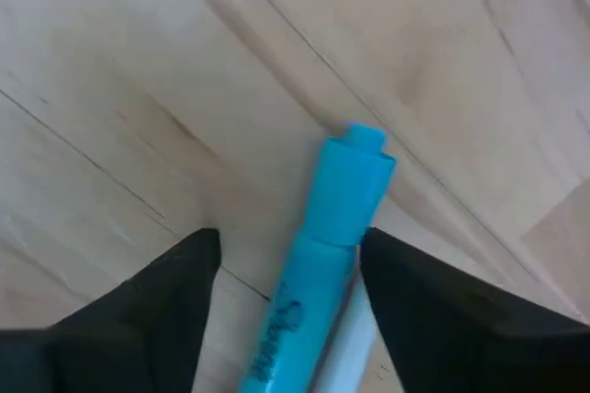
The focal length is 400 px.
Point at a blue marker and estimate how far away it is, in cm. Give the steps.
Pixel: (326, 256)
Endpoints: (288, 254), (351, 275)
Size in the image = √((351 - 288)² + (275 - 254)²) = 66 px
Real size ≈ 1.7 cm
Distance from the camera = focal length × real size / size in the image = 400 × 1.7 / 66 = 10.3 cm
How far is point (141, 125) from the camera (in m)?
0.094
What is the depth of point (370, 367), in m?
0.127
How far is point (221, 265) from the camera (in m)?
0.108
